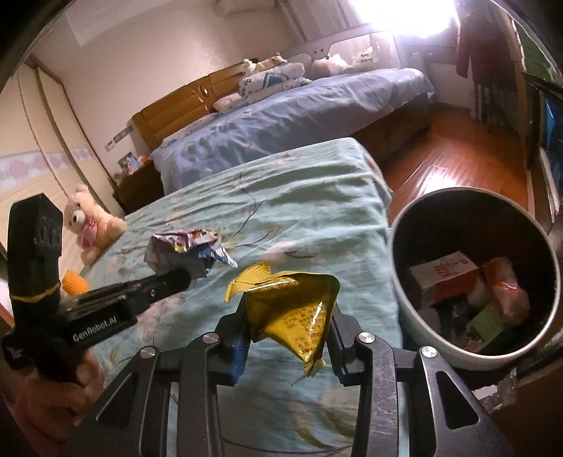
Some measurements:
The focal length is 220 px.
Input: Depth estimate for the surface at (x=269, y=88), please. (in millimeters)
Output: 1392 mm
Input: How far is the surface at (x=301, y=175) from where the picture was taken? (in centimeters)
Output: 28 cm
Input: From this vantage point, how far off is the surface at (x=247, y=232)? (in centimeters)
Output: 23 cm
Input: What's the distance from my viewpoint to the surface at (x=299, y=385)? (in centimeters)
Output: 11 cm
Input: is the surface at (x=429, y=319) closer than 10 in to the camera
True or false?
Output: true
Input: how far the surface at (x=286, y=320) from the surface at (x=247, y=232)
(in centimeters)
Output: 15 cm
